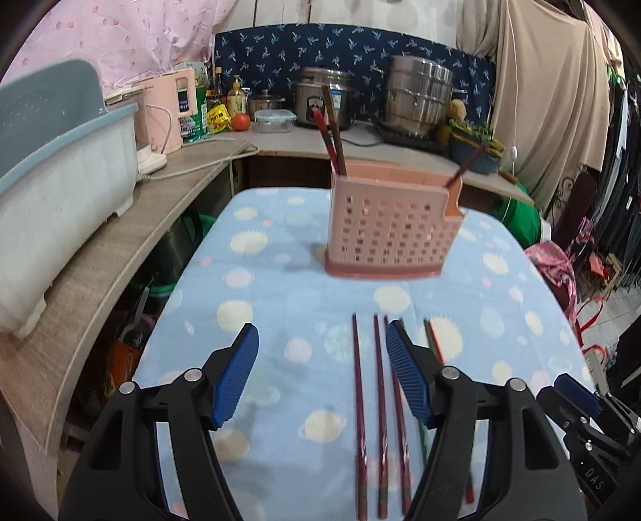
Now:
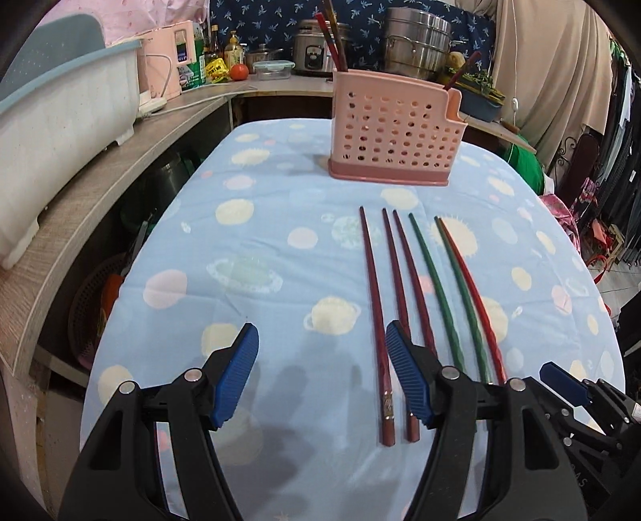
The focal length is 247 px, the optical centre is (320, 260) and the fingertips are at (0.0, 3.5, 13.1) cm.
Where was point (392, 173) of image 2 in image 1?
[386, 271]
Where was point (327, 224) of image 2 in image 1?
[321, 335]
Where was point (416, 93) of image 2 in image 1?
[415, 196]
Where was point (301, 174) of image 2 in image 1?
[298, 270]
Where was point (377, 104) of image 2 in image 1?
[375, 208]
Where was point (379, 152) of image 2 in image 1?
[375, 253]
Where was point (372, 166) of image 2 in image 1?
[367, 266]
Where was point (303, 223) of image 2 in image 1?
[299, 333]
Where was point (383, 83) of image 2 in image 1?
[382, 189]
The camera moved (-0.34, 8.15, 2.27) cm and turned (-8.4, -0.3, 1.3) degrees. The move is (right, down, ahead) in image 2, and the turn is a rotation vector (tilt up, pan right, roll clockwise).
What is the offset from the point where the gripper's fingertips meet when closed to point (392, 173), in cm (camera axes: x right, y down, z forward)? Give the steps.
In image 1: (386, 271)
Lens distortion: too large to triangulate
Estimated depth ≈ 31.0 cm
Right of the camera ≈ 9.6 cm
Down from the camera ≈ -11.7 cm
From the fingertips = (right, down, depth) - fingertips = (9.6, -11.7, 31.0) - (0.0, 3.5, 13.1) = (9.6, -15.2, 17.9) cm
Between the fingers? no
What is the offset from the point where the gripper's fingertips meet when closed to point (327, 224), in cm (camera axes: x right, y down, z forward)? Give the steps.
In image 1: (321, 335)
Lens distortion: small
Without the rotation = (321, 335) rotated by (8.4, 0.3, -1.3) degrees = (323, 297)
Parallax in y = 297 - 224 = 73 px
Pixels from centre = 297 - 260 = 37 px
Depth = (focal length * move down - pixels from centre * move ahead) / parallax = (247 * 8.15 - 37 * 2.27) / 73 = (2013.05 - 83.99) / 73 = 1929.06 / 73 = 26.4 cm
Right of the camera = (x - centre x) * depth / focal length = (327 - 320) * 26.4 / 247 = 0.7 cm
Down from the camera = (y - centre y) * depth / focal length = (224 - 260) * 26.4 / 247 = -3.8 cm
From the fingertips = (right, down, depth) - fingertips = (0.7, -3.8, 26.4) - (0.0, 3.5, 13.1) = (0.7, -7.3, 13.3) cm
Between the fingers? no
